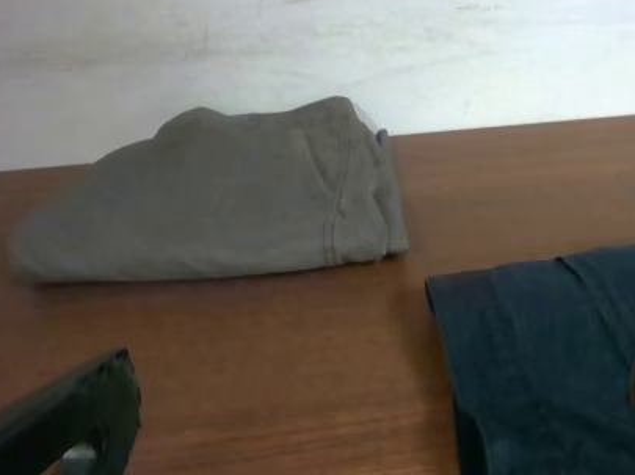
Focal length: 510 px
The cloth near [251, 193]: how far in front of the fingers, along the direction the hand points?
Roughly 13.6in.

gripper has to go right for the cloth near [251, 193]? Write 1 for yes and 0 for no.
0

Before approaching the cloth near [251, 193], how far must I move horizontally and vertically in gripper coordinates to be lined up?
Left 4.8in; down 5.1in.

